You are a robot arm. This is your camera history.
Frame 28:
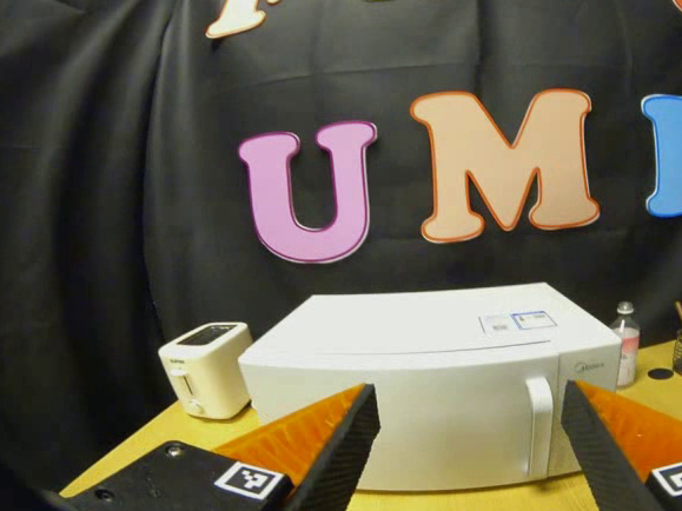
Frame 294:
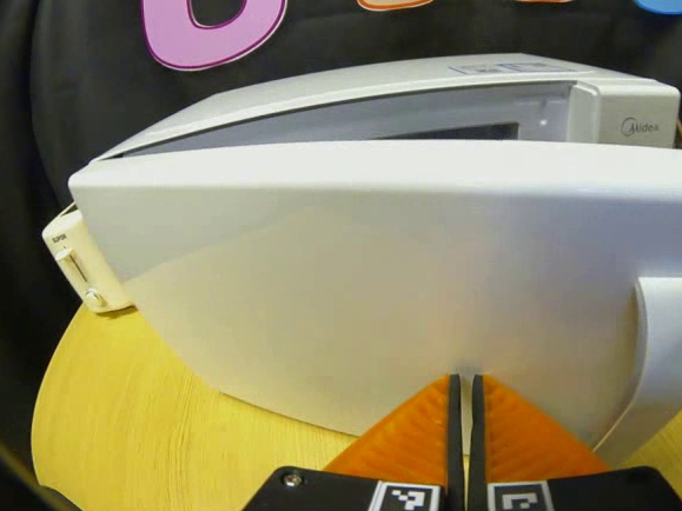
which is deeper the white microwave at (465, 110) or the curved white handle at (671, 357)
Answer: the white microwave
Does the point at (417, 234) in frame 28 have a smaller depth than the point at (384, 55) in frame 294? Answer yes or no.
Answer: no
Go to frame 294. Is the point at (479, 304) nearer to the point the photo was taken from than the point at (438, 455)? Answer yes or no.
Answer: no
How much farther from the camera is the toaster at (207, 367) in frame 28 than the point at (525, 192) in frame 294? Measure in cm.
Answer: 53.2 cm
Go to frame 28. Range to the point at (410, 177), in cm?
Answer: 67.0 cm
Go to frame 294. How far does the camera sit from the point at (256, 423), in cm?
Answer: 29.7 cm
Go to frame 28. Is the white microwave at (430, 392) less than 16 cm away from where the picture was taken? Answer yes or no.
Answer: no
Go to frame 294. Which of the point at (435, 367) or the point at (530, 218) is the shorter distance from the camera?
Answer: the point at (530, 218)
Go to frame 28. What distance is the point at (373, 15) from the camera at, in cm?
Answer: 63.9 cm
